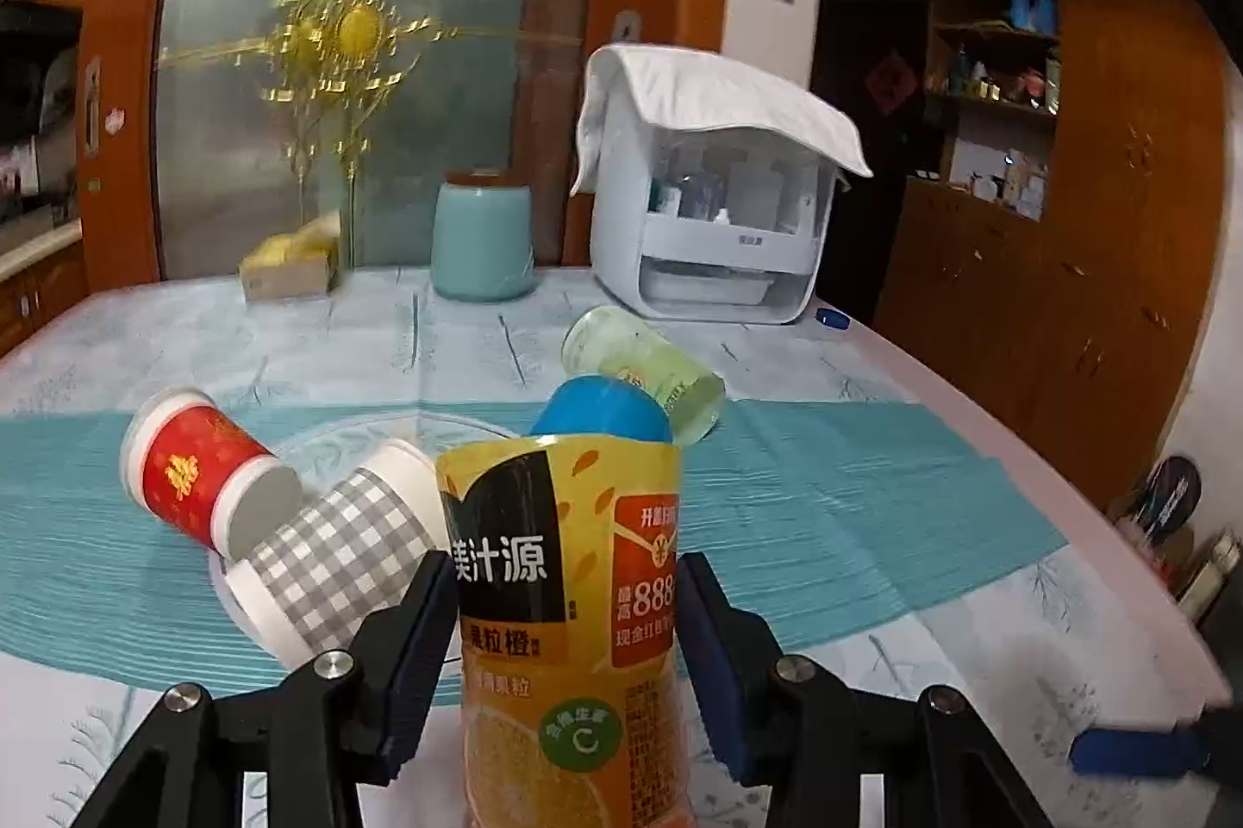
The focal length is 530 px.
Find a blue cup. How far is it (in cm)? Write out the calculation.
Pixel: (604, 413)
Opposite edges: (545, 404), (663, 410)
Apparent span = sqrt((663 - 545)^2 + (410 - 404)^2) = 118 px
Actual span: about 6.0 cm
Distance = focal length * actual span / apparent span = 530 * 6.0 / 118 = 26.9 cm
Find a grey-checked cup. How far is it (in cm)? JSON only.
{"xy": [341, 568], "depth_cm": 15.9}
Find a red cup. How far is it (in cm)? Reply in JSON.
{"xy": [203, 473], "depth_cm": 19.1}
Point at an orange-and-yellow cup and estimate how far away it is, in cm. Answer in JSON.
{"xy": [571, 675], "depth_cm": 9.2}
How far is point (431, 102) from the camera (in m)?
0.582
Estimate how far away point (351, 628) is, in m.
0.156
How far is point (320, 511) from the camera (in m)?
0.171
